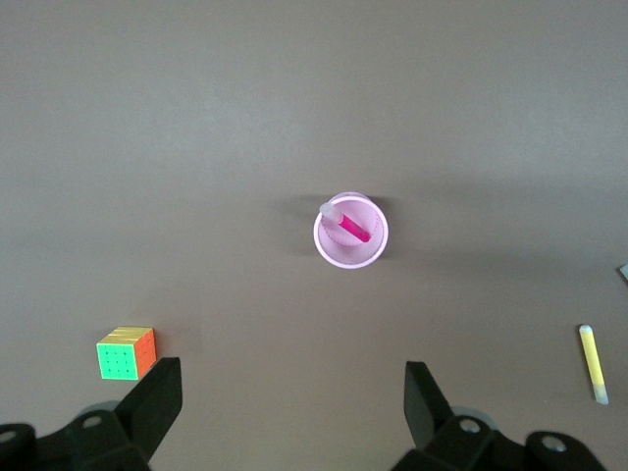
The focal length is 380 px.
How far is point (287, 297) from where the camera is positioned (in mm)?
592

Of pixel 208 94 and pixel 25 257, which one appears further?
pixel 25 257

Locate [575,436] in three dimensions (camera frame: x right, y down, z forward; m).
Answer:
(0.415, 0.315, 0.605)

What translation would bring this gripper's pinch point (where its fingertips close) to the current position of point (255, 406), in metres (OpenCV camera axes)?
(-0.093, 0.220, 0.475)

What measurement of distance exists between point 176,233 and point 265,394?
30.3 centimetres

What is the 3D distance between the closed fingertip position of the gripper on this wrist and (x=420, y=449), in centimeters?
8.5

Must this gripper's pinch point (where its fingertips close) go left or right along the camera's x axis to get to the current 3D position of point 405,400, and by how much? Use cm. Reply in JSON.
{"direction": "right", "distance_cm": 4.6}

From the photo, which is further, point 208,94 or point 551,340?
point 551,340

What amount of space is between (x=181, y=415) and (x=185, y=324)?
0.174m

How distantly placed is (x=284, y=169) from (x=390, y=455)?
0.506 m

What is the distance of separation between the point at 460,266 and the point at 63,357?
67.4 centimetres

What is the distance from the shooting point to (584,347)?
22.37 inches

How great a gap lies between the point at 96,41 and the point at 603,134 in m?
0.708

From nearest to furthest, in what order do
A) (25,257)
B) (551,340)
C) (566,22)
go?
1. (566,22)
2. (551,340)
3. (25,257)

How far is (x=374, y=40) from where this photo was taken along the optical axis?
502 mm

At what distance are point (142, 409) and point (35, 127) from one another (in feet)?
2.021

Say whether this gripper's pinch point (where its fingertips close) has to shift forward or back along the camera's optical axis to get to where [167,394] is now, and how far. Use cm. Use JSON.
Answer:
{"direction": "back", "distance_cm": 2.6}

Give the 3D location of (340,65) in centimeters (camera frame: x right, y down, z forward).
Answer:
(3.2, -23.6, 51.2)

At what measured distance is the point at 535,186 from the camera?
52.7cm

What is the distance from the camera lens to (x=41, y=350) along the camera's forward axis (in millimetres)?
648

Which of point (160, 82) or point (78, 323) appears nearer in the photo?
point (160, 82)

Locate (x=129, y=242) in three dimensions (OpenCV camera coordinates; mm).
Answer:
(-293, 5, 592)

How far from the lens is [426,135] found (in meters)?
0.523

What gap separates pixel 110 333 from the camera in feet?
2.065

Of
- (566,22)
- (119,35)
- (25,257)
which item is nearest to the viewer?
(566,22)

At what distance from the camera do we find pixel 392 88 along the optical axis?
51.4 cm

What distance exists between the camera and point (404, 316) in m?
0.584
